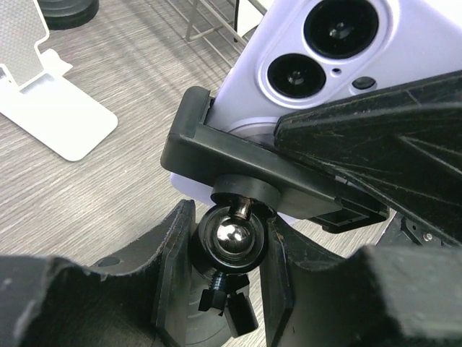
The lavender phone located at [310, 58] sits 94 millimetres from the gripper's fingertips.
